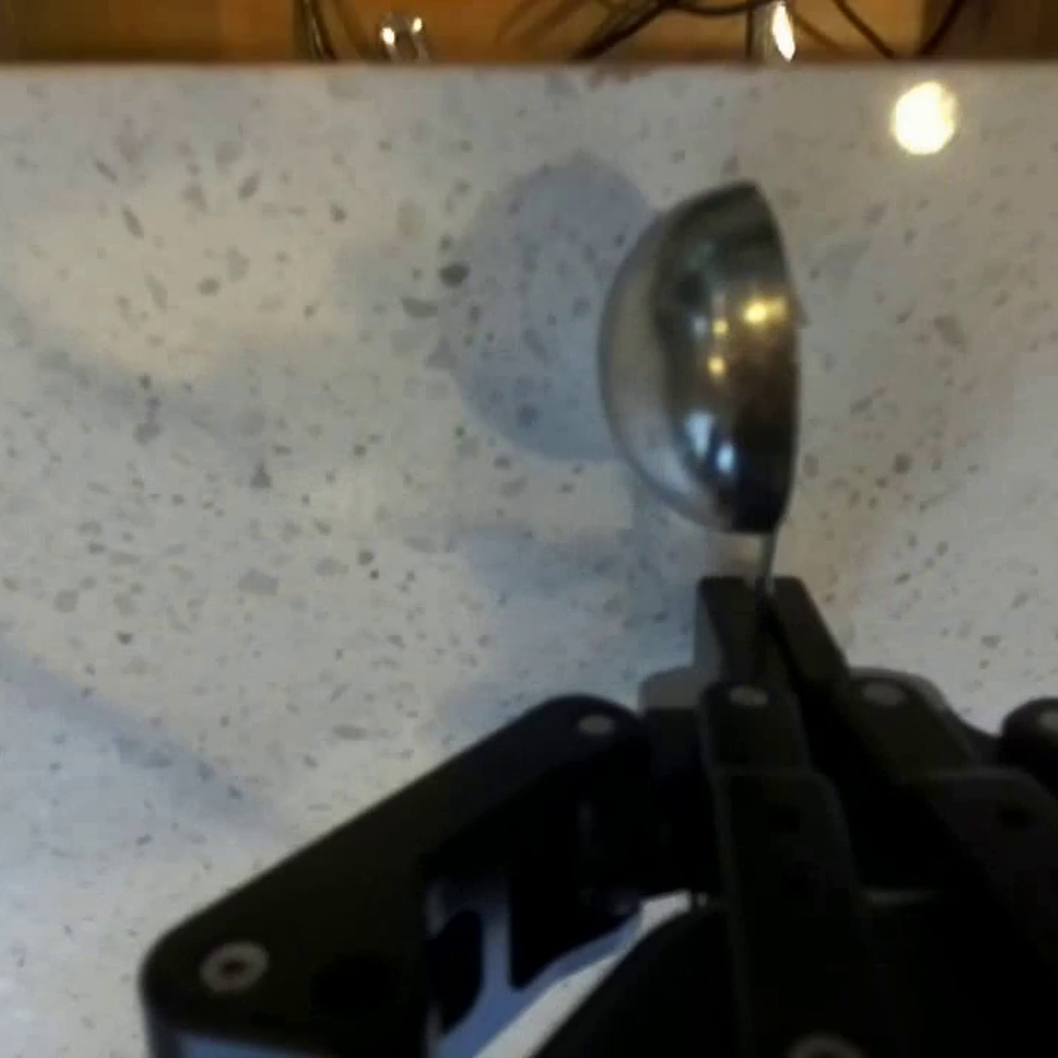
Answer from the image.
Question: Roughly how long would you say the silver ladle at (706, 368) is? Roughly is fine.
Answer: 4 centimeters

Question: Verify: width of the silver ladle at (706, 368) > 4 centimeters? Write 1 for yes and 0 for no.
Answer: 0

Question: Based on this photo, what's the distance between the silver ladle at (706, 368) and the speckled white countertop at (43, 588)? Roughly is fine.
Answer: 10 centimeters

